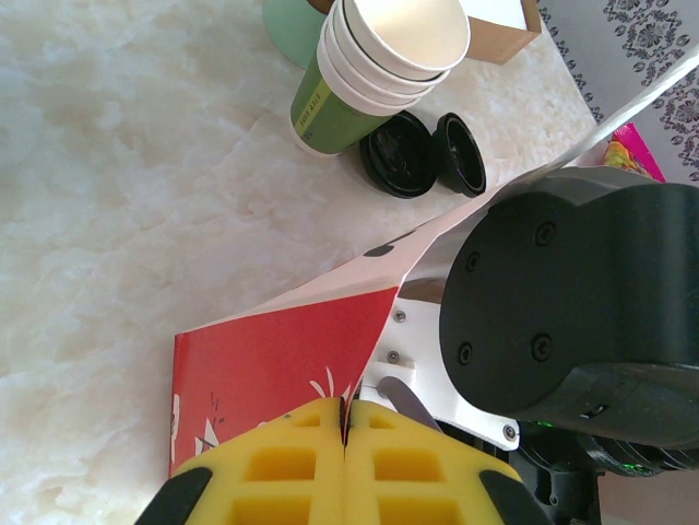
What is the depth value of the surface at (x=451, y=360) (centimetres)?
12.8
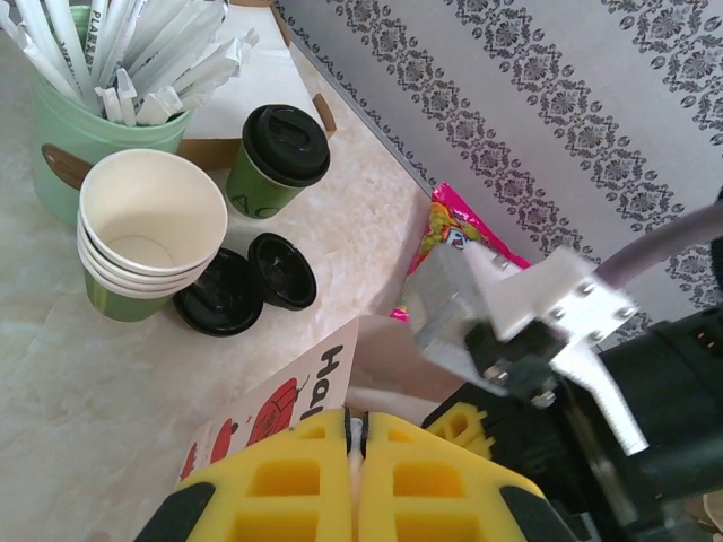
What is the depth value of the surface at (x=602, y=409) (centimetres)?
13.9
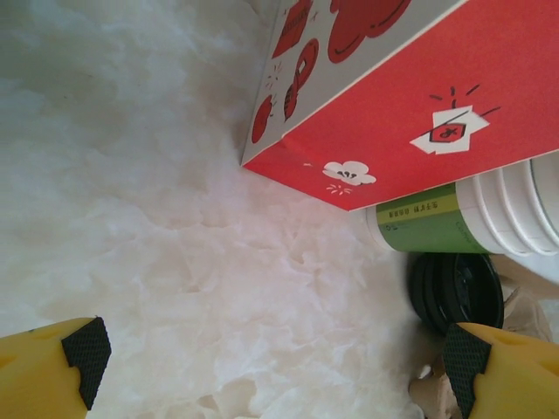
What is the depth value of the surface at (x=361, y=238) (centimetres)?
30.8
